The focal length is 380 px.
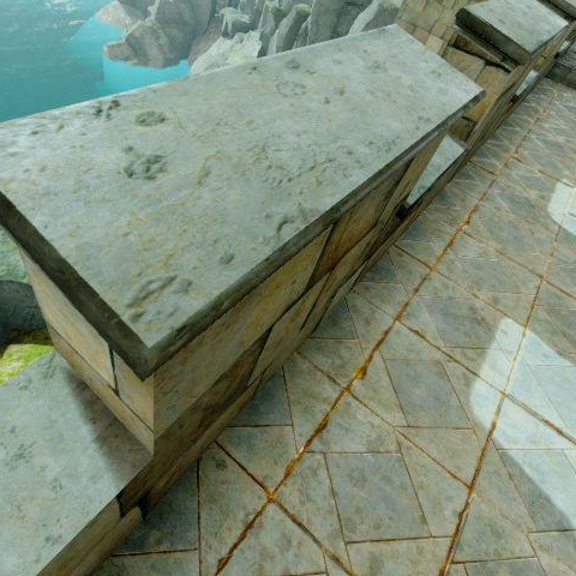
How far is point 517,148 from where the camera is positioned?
6.76 m

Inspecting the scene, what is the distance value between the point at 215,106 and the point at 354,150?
49 centimetres

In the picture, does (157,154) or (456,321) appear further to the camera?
(456,321)

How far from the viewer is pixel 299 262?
1396 millimetres

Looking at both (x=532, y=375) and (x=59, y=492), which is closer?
(x=59, y=492)

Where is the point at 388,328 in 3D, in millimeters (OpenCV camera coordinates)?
(836, 340, 3363)

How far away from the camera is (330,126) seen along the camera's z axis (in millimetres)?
1365

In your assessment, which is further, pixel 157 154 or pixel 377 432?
pixel 377 432

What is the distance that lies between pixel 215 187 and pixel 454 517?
256cm

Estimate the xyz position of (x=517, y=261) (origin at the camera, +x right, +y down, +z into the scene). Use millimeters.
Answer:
(2523, -303, 4508)

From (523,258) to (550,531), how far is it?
2875 millimetres

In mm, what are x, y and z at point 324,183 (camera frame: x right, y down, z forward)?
(106, -318, 1173)

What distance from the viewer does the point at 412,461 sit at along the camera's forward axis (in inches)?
104

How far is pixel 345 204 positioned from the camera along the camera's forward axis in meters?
1.17

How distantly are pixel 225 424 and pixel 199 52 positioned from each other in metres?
50.2

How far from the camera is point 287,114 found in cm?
130

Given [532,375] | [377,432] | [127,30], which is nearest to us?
[377,432]

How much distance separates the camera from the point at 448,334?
3.51 meters

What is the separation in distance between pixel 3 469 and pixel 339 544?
1796 mm

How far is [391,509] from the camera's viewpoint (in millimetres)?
2412

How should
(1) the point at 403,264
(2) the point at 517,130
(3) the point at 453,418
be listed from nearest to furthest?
(3) the point at 453,418, (1) the point at 403,264, (2) the point at 517,130

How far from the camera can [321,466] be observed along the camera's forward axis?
2.46 metres

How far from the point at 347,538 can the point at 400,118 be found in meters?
2.21
